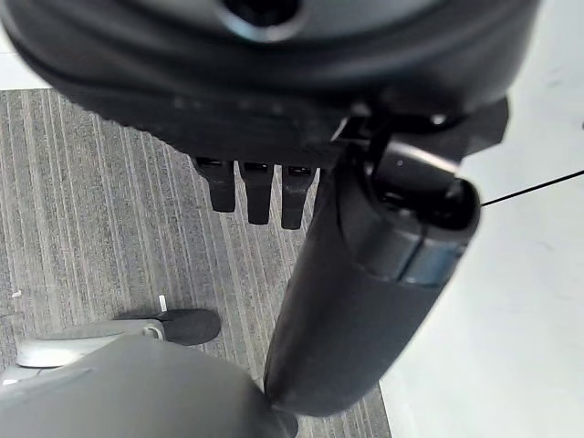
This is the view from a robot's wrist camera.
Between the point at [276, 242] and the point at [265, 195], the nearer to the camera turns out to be the point at [265, 195].
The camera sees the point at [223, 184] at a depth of 13.9 centimeters.
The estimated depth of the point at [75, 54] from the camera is 4.2 centimeters.
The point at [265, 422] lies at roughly 8.0 centimeters from the camera.
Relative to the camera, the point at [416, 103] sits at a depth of 4.8 centimeters.
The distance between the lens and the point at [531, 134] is 26.3 centimeters.
